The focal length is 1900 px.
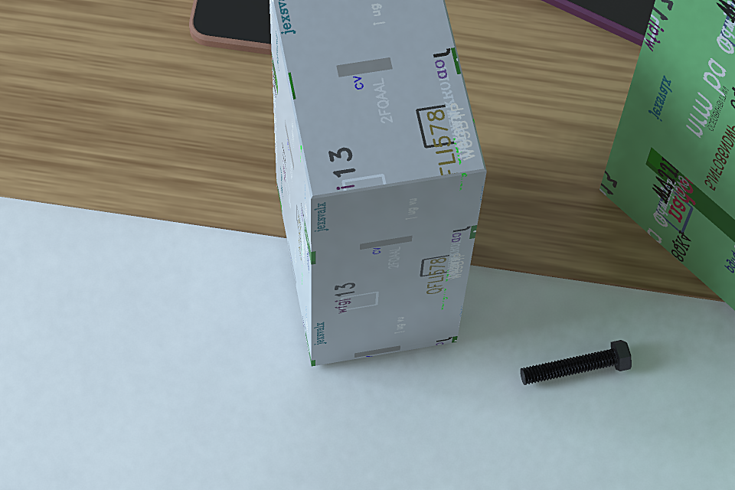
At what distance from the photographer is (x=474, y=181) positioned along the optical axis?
2.311ft

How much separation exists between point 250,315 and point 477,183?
18.1 cm

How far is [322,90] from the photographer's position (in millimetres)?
710

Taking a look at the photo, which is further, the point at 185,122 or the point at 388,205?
the point at 185,122

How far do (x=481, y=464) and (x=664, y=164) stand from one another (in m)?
0.152

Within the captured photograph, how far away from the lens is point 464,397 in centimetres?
83.7

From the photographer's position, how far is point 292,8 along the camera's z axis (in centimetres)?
72.6

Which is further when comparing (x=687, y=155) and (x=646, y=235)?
(x=646, y=235)

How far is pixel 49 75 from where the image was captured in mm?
900

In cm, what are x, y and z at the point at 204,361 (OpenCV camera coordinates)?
(-7.2, 5.2, 84.2)

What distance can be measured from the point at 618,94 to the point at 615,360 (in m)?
0.139

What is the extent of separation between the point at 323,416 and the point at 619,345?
0.438ft

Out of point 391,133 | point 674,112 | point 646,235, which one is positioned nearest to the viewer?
point 391,133

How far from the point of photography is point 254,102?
89.7cm

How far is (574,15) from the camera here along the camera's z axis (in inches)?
36.22

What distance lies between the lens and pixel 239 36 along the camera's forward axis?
2.960ft

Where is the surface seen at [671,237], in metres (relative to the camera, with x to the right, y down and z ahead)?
(0.137, -0.003, 0.856)
